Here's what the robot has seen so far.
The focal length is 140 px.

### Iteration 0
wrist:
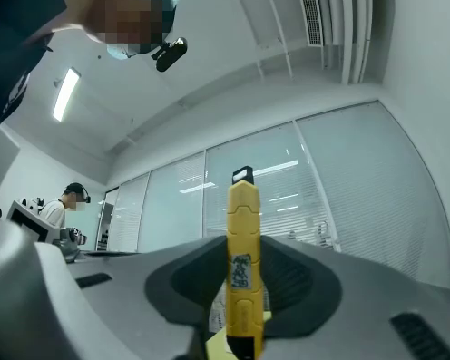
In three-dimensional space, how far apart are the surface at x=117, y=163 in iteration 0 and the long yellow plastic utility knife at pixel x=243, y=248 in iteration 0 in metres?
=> ~3.76 m
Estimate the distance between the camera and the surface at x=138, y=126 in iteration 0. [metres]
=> ~2.19 m

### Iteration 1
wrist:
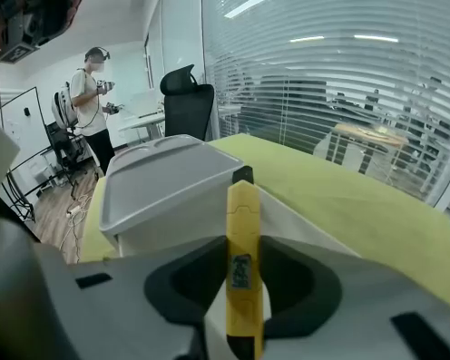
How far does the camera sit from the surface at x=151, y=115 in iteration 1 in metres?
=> ~1.26 m
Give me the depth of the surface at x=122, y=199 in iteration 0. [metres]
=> ~2.11 m
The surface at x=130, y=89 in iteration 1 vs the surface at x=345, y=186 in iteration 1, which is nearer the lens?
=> The surface at x=345, y=186 in iteration 1
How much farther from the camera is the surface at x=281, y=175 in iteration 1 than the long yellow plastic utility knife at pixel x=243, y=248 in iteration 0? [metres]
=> 0.18 m
